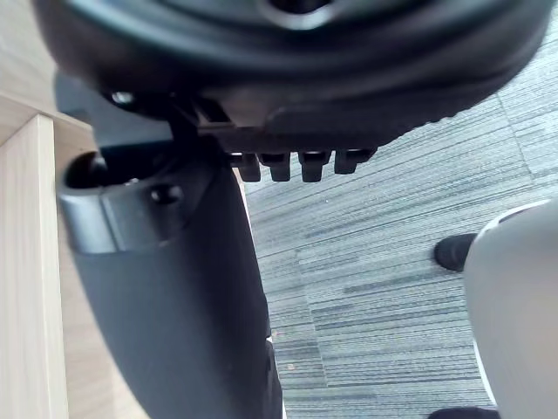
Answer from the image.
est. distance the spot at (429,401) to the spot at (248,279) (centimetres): 63
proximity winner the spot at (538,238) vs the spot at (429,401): spot at (538,238)
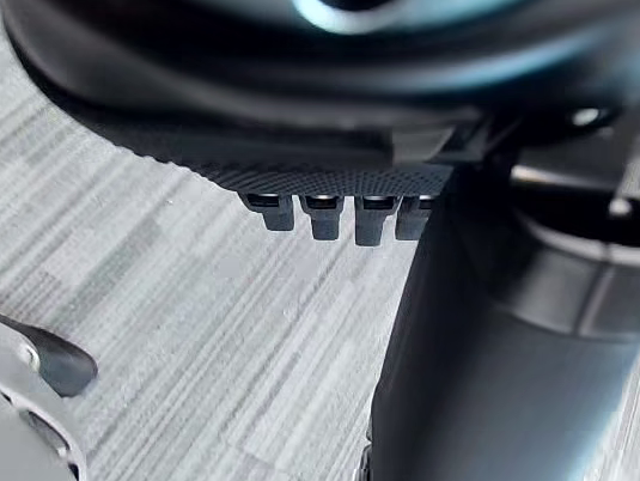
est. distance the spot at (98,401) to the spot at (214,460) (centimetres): 19
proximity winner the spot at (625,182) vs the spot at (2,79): spot at (625,182)
